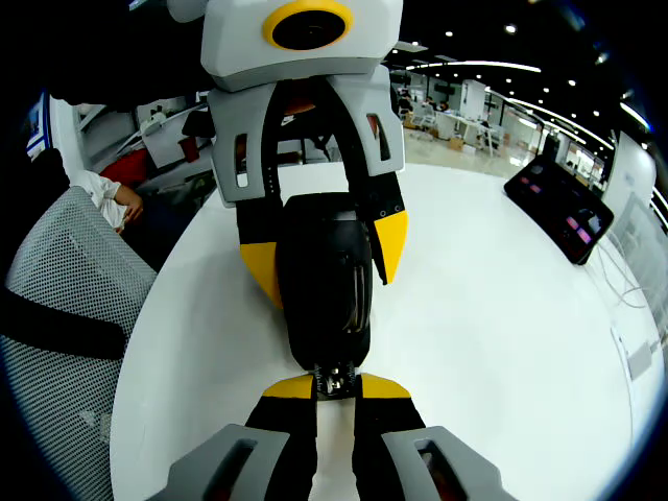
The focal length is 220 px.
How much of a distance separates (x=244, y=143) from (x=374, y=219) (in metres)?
0.081

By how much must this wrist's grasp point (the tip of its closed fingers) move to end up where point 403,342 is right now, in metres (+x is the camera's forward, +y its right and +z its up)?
(0.018, 0.044, 0.008)

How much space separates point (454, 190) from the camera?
1.023 ft

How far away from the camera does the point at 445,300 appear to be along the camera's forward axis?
165 mm

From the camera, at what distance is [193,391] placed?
0.116 metres

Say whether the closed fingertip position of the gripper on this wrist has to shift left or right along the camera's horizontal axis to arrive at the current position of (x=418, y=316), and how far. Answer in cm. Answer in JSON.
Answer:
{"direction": "right", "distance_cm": 5.9}

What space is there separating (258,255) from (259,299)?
0.247 ft

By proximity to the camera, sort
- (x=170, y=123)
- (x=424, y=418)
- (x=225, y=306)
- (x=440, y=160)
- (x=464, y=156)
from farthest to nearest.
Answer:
1. (x=464, y=156)
2. (x=440, y=160)
3. (x=170, y=123)
4. (x=225, y=306)
5. (x=424, y=418)

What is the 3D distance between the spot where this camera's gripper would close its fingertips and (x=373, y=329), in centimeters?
4.0

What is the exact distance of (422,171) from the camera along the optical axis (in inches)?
14.69

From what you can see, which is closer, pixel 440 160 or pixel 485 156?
pixel 440 160

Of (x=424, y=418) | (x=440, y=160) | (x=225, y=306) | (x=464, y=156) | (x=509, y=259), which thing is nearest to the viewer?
(x=424, y=418)

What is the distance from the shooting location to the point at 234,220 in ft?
0.886

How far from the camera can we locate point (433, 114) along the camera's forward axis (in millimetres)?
3165

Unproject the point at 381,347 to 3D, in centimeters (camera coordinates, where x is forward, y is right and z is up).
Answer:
(14.3, 3.2, -5.5)

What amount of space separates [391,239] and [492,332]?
116 mm

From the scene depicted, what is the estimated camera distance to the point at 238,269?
0.670 ft

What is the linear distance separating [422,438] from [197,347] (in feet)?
0.544

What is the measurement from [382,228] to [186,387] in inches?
6.86

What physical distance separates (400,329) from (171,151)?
136.1 cm

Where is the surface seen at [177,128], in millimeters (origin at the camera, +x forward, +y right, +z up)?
(776, -825, 723)

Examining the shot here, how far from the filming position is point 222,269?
20.5 cm

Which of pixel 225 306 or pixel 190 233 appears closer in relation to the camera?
pixel 225 306

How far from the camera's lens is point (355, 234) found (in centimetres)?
9.5

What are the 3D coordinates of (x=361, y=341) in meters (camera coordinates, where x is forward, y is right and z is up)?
(0.115, 0.014, -0.041)

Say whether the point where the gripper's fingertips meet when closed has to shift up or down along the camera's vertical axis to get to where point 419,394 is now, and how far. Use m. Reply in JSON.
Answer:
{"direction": "down", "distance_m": 0.019}

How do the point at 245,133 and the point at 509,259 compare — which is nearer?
the point at 245,133
